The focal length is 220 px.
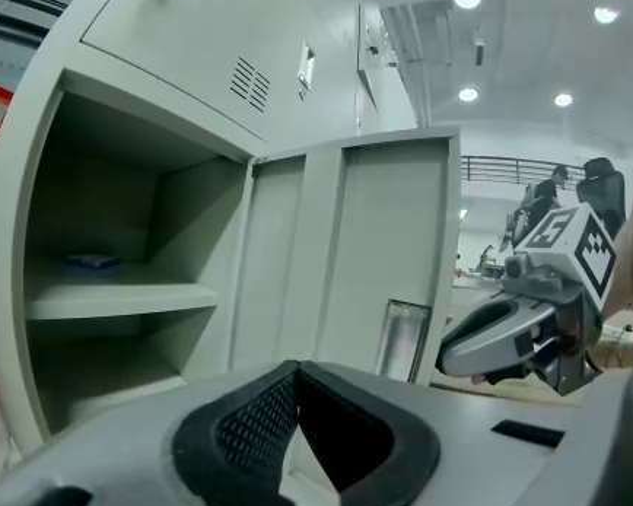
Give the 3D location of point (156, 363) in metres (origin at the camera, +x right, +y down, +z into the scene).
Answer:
(-0.351, 0.252, 0.386)

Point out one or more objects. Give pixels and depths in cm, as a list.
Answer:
- shelf (118, 301): 19.5 cm

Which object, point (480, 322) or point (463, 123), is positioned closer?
point (480, 322)

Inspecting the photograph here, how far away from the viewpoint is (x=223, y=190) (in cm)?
34.3

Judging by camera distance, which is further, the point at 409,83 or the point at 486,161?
the point at 486,161

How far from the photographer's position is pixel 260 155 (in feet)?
0.974

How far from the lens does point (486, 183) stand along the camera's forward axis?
205.21 inches

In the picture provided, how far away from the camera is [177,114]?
18.1cm

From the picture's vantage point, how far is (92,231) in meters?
0.363

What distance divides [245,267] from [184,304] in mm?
105

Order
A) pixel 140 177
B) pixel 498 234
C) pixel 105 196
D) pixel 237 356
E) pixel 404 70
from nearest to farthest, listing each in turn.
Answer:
pixel 237 356, pixel 105 196, pixel 140 177, pixel 404 70, pixel 498 234

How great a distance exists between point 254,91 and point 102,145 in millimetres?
305

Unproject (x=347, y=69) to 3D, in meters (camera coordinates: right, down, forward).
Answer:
(0.103, -0.538, 0.535)

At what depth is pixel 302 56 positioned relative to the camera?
34.8 centimetres

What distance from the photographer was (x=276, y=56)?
291 millimetres

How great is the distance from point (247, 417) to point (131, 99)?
26.6 centimetres

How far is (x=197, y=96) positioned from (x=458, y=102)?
7209 millimetres

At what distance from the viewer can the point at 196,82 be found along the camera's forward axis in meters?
0.190
